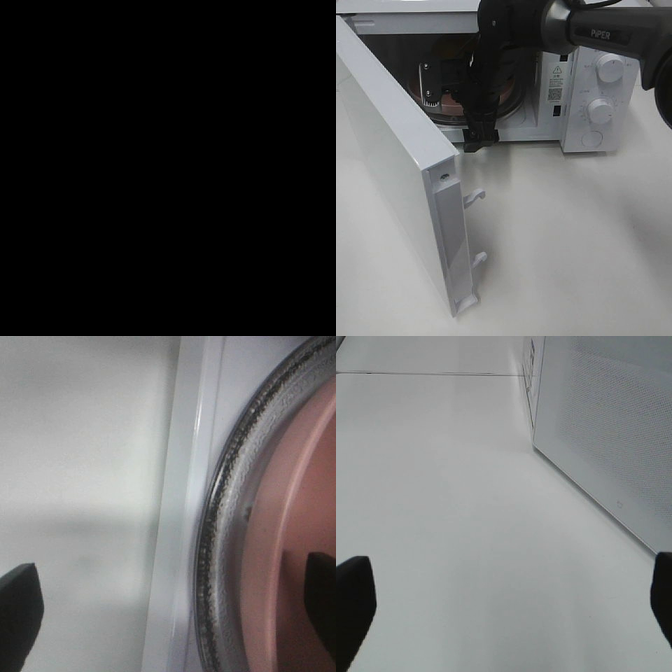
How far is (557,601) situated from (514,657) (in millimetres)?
75

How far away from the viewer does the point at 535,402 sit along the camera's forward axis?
59.2 cm

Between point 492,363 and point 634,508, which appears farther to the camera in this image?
point 492,363

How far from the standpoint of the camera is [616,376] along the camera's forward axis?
42.7 centimetres

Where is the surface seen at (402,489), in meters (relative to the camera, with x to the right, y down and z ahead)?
(-0.130, -0.018, 0.550)

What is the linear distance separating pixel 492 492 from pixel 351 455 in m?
0.21

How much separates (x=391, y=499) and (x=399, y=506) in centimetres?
1.7

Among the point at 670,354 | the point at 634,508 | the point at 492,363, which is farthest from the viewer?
the point at 492,363

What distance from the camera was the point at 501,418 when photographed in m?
0.68

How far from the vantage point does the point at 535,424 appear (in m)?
0.59

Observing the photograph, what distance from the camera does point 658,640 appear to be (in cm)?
40.7

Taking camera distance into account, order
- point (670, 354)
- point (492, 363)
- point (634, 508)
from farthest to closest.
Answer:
1. point (492, 363)
2. point (634, 508)
3. point (670, 354)

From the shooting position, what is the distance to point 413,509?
1.719 ft

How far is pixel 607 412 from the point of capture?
0.46 meters

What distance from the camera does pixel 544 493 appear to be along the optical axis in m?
0.55

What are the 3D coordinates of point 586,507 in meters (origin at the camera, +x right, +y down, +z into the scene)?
(0.104, 0.005, 0.533)

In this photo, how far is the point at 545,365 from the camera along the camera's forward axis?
1.702 ft

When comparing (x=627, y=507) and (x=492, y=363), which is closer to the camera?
(x=627, y=507)

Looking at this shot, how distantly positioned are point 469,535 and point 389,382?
38.9cm

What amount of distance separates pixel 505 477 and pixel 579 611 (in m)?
0.22

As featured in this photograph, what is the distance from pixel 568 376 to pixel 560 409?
4.9 cm

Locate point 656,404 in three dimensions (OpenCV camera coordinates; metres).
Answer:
(0.142, -0.093, 0.396)

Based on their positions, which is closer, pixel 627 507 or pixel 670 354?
pixel 670 354
